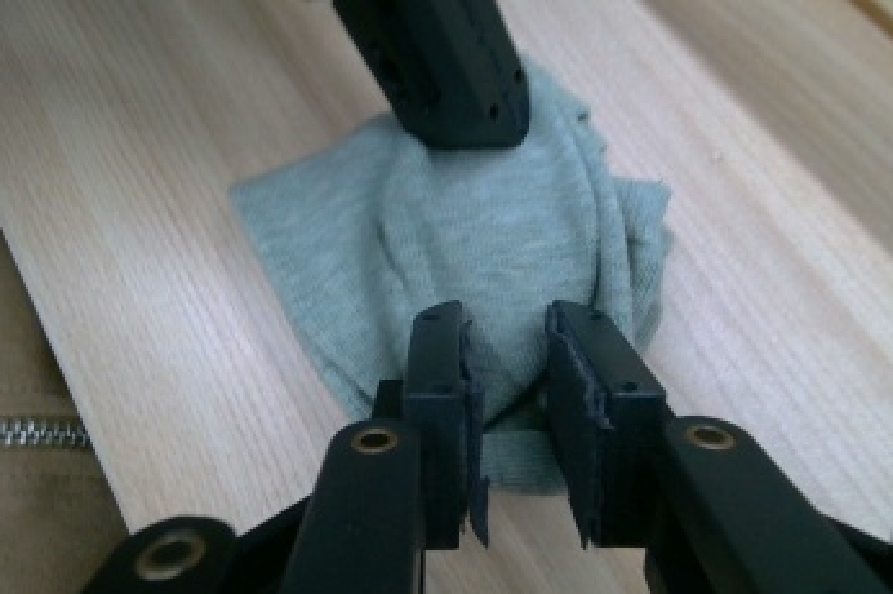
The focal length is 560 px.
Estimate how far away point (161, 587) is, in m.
0.05
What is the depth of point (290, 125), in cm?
14.8
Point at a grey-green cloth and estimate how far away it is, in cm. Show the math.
Pixel: (396, 225)
Endpoints: (321, 374), (665, 208)
Apparent span = sqrt((665 - 321)^2 + (374 - 208)^2) = 382 px
Real span ≈ 7.1 cm
Depth = focal length * real span / apparent span = 560 * 7.1 / 382 = 10.4 cm
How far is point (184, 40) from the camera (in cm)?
15.8
